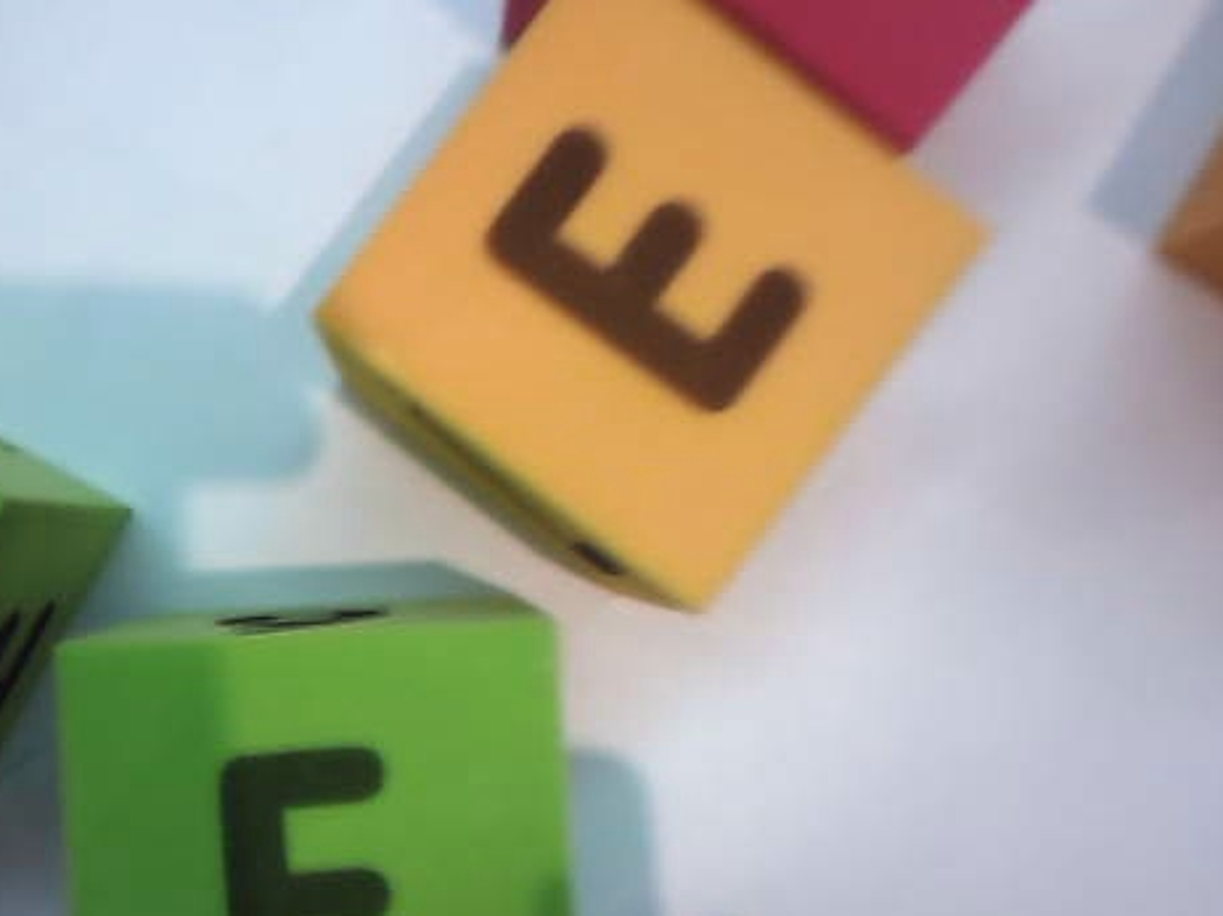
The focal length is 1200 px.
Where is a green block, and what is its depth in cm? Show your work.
Position in the image: (316, 800)
Opposite edges: (74, 885), (568, 857)
Size in the image = √((568 - 74)² + (885 - 857)²) = 495 px
True size ≈ 5.0 cm
Distance from the camera = focal length × true size / size in the image = 1200 × 5.0 / 495 = 12.1 cm
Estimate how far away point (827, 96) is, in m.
0.126
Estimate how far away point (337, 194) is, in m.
0.172
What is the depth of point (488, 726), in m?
0.122
